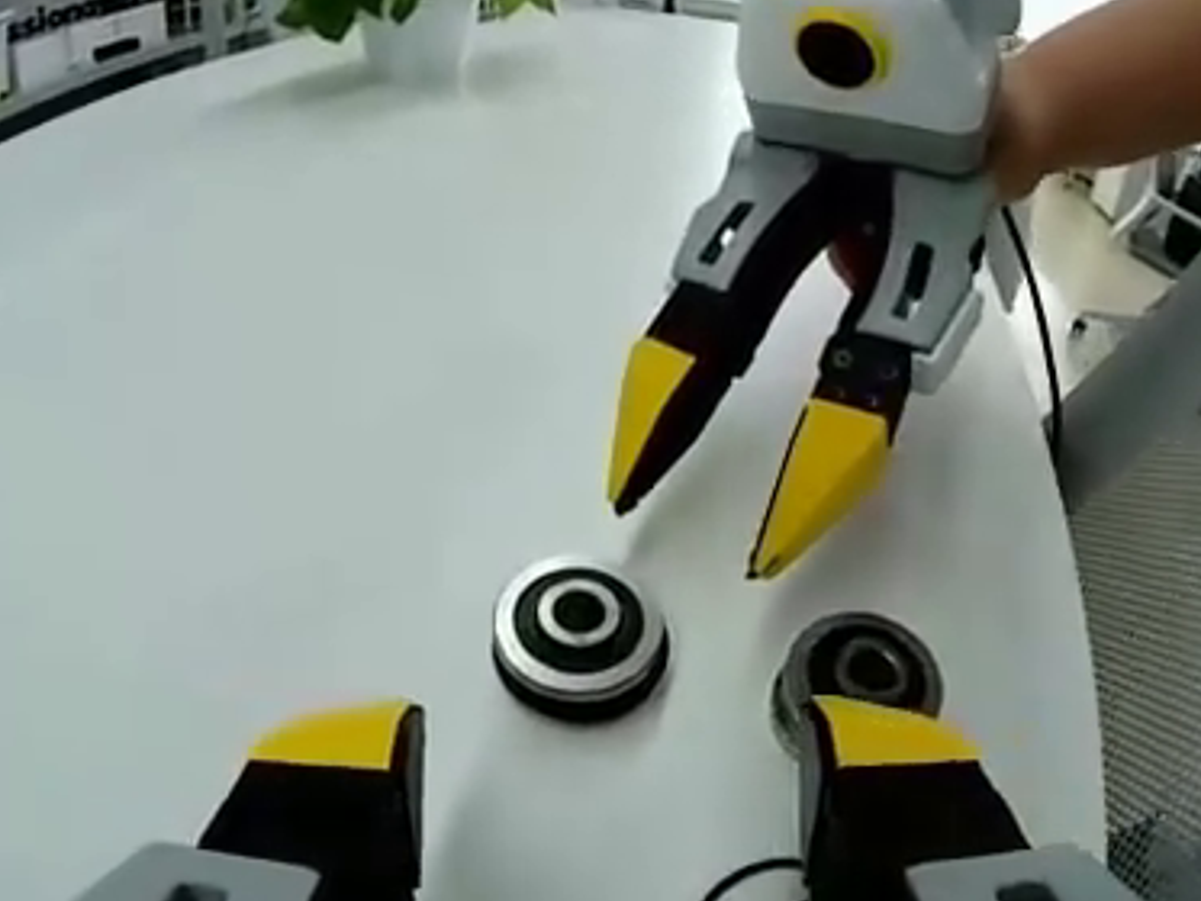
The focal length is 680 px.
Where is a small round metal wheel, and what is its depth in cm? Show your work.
Pixel: (577, 629)
Endpoints: (494, 640), (668, 640)
Size in pixels = 668 - 494 = 174 px
True size ≈ 4.1 cm
Depth = focal length * true size / size in pixels = 680 * 4.1 / 174 = 16.0 cm
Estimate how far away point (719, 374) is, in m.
0.202
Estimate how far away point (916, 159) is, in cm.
18.2
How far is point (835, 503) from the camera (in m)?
0.163
